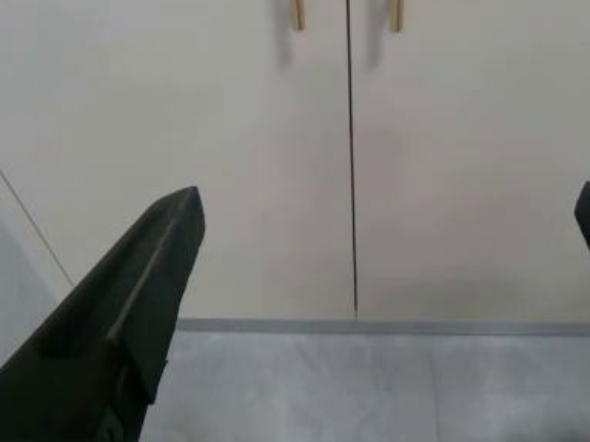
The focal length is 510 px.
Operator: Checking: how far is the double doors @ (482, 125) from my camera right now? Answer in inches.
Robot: 19.3 inches
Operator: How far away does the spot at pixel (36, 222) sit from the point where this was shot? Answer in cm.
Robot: 66.2 centimetres
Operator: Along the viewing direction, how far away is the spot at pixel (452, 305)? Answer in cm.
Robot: 69.4 centimetres
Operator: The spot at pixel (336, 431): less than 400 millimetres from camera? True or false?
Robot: false
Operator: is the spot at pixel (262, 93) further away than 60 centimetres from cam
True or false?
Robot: false
